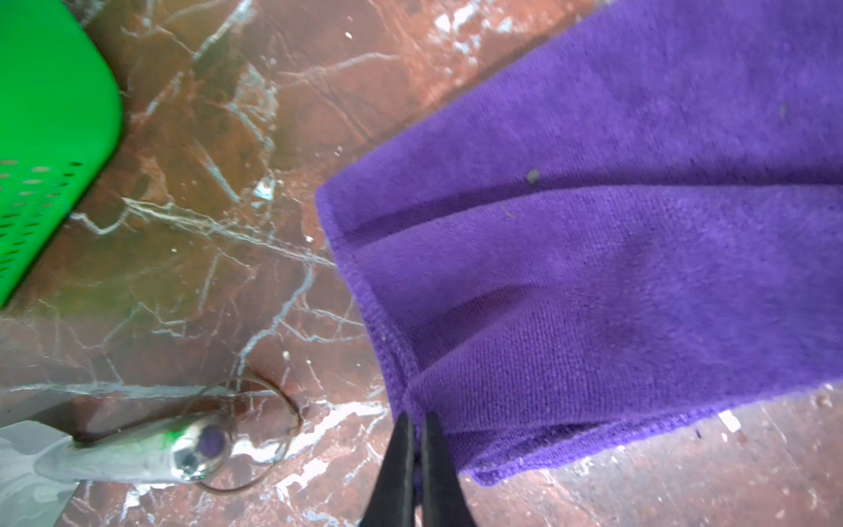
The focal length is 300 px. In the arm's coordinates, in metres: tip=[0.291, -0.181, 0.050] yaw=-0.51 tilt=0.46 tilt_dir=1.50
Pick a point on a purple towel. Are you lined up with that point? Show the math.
Purple towel: at (586, 244)
Where the gripper would land: (437, 374)
Error right in the picture ≈ 0.057 m
Error up in the picture ≈ 0.055 m
Picture right, in the arm's axes = (cos(yaw), sin(yaw)) = (cos(-0.51), sin(-0.51)) = (0.873, -0.488)
Picture up, in the arm's axes = (-sin(yaw), cos(yaw)) = (0.488, 0.873)
Move = error right × picture right + error up × picture up = 0.057 × (0.873, -0.488) + 0.055 × (0.488, 0.873) = (0.077, 0.020) m
New position = tip + move = (0.291, -0.181) + (0.077, 0.020) = (0.368, -0.161) m
Length of the move = √(0.077² + 0.020²) = 0.080 m
Lined up (within 0.02 m)? 0.080 ≥ 0.02, so no
